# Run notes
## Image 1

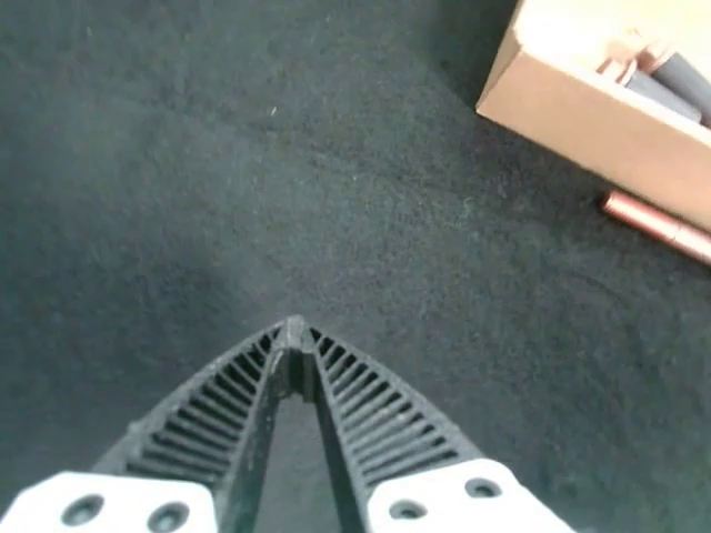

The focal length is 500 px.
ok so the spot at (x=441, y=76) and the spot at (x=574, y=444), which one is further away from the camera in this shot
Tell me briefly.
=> the spot at (x=441, y=76)
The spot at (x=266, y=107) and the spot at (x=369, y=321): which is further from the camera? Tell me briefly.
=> Farther: the spot at (x=266, y=107)
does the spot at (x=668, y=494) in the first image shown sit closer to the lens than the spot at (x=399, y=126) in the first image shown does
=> yes
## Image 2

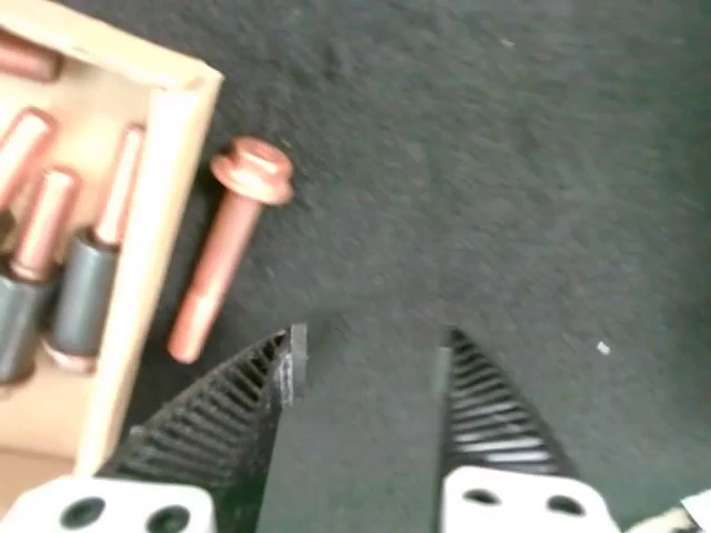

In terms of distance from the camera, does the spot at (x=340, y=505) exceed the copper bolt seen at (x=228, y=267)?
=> yes
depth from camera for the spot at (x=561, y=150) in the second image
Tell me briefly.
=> Maybe 15.8 centimeters.
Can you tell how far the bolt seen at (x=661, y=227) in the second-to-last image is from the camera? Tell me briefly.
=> The depth is 21.1 centimeters.
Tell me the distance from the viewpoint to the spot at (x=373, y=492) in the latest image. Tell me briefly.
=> It's about 22.8 centimeters away.
